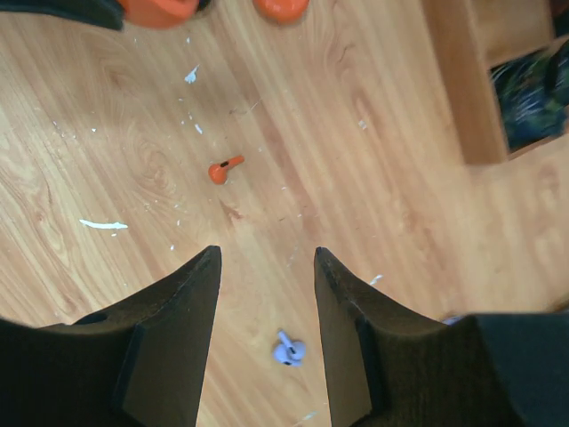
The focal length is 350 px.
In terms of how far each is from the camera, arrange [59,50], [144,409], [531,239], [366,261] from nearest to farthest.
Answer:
[144,409] → [59,50] → [366,261] → [531,239]

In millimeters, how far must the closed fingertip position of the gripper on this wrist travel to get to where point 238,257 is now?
160

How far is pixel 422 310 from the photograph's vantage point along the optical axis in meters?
0.368

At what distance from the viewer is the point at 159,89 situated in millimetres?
274

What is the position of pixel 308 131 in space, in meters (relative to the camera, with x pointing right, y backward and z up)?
(0.024, -0.313, 0.072)

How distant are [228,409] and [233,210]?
182 millimetres

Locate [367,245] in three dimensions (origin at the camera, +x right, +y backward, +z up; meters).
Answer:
(0.085, -0.341, -0.034)

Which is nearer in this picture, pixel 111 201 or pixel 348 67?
pixel 111 201

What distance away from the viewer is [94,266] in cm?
27.1

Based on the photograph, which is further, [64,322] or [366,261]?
[366,261]

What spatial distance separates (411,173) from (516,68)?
13.3 cm

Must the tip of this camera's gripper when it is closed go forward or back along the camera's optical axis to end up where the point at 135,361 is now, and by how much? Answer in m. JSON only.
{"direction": "back", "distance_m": 0.085}

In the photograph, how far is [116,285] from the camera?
277mm

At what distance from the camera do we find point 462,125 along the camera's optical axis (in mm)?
348

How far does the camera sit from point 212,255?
13.5cm

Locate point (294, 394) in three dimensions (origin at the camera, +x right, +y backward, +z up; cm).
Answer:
(1.2, -33.2, -17.7)

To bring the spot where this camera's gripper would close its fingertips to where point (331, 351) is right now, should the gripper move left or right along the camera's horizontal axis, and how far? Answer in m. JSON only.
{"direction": "right", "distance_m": 0.021}

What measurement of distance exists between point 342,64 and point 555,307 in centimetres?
39.8

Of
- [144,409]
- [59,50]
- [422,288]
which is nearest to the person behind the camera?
[144,409]

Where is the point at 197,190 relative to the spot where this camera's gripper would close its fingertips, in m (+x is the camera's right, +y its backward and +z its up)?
(-0.064, -0.140, 0.037)

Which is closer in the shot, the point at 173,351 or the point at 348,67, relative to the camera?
the point at 173,351

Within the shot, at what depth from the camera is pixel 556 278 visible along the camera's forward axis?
0.424m

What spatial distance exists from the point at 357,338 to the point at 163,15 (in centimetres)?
13.6

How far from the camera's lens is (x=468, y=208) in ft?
1.228

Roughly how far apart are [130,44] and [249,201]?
0.508 feet

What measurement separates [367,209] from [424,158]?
82 millimetres

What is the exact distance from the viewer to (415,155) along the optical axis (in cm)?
34.9
